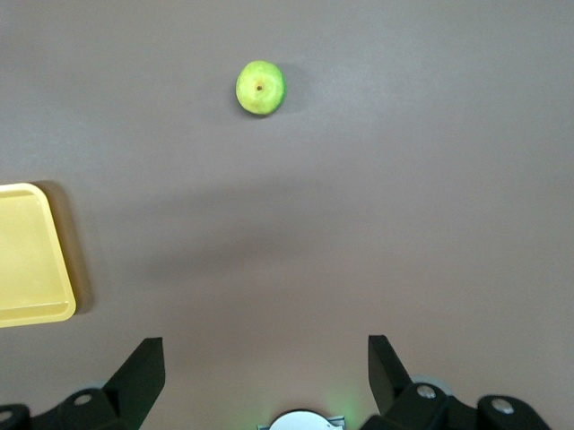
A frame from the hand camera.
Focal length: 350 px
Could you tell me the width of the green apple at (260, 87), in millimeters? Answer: ~75 mm
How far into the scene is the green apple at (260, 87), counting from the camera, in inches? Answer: ~20.4 in
